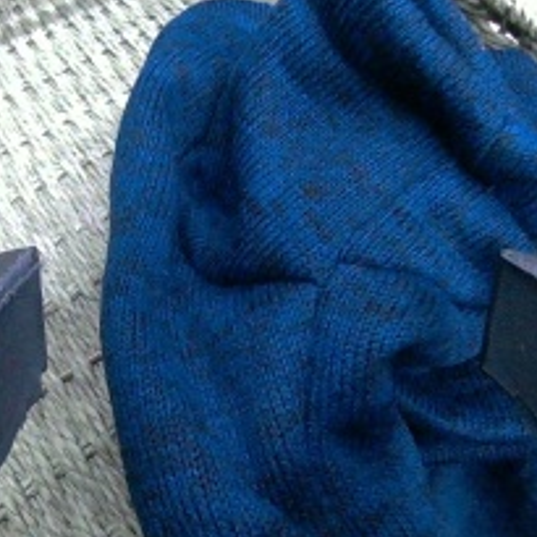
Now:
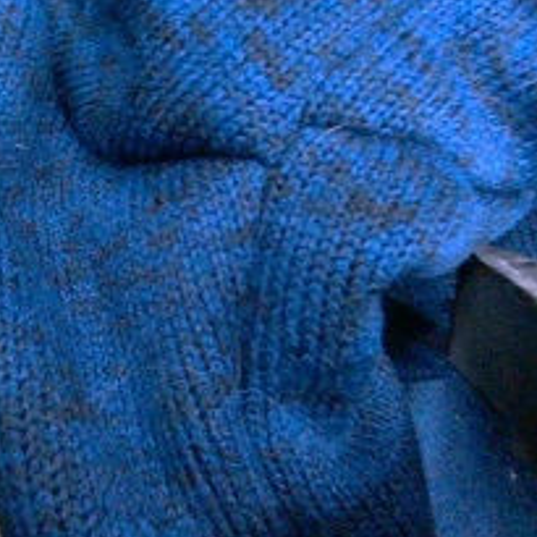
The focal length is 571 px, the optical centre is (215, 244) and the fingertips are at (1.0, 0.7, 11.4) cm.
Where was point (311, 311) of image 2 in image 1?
[347, 370]
